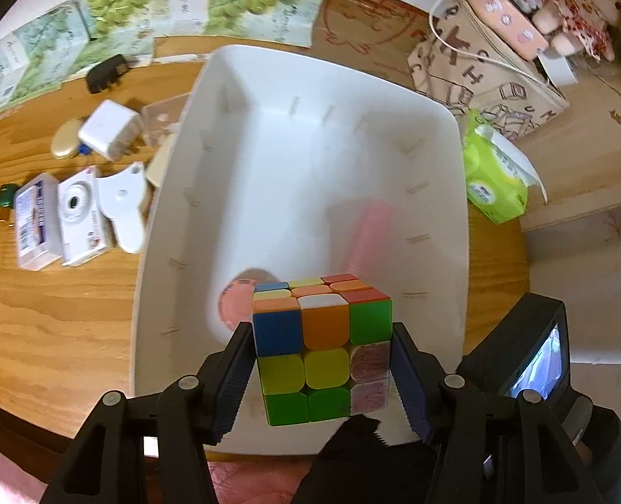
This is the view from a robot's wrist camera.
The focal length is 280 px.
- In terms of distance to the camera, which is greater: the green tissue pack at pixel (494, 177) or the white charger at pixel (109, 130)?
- the green tissue pack
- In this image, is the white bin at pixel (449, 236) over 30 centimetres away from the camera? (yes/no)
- no
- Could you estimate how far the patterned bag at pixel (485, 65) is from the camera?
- 21.1 centimetres
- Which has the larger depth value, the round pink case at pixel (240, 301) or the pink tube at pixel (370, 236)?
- the pink tube
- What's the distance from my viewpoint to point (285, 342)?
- 9.9 centimetres
